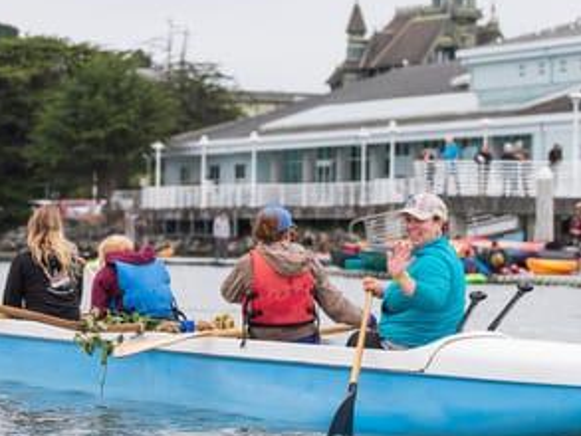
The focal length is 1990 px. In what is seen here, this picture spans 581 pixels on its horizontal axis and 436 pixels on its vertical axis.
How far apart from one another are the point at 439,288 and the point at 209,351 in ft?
8.36

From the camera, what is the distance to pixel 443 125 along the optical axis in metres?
77.1

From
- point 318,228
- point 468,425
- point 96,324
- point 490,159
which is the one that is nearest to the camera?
point 468,425

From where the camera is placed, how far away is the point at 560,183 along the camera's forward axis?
2424 inches

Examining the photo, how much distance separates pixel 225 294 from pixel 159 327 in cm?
171

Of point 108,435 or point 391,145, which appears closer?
point 108,435

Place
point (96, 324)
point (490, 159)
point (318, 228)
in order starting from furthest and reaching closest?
point (318, 228) → point (490, 159) → point (96, 324)

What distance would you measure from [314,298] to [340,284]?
36.9 m

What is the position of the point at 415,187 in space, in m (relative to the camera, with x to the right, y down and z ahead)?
(4.16, -1.02, 66.50)

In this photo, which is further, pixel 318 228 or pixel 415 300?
pixel 318 228

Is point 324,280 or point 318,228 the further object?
point 318,228

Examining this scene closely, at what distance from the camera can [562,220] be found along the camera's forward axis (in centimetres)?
6291

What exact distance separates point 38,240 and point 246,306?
10.8ft

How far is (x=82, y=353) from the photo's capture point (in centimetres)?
1832

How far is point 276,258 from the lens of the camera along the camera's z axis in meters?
16.0

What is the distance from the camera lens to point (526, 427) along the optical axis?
14632mm

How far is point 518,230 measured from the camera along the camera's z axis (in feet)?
208

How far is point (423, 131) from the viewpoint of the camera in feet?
259

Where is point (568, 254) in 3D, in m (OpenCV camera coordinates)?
(7.12, 0.94, 51.16)

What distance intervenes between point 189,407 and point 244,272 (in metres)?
1.66

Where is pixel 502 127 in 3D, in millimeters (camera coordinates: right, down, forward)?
(7878, -3350, 74054)

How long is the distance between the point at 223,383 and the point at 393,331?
1.97 m

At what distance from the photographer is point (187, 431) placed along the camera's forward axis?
16272mm
